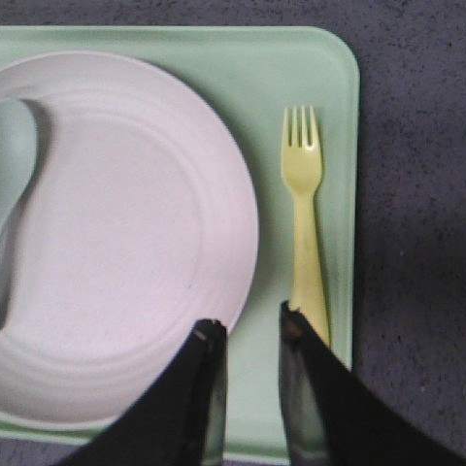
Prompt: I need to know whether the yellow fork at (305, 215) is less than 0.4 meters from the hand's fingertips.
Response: yes

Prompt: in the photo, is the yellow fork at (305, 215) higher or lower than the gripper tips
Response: higher

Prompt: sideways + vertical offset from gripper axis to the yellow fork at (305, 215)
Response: 0.034 meters right; 0.027 meters down

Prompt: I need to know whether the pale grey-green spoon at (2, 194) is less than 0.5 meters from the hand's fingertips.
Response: yes

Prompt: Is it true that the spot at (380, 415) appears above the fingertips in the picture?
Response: no

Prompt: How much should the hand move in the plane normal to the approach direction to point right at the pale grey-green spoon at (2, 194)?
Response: 0.156 meters left; 0.020 meters down

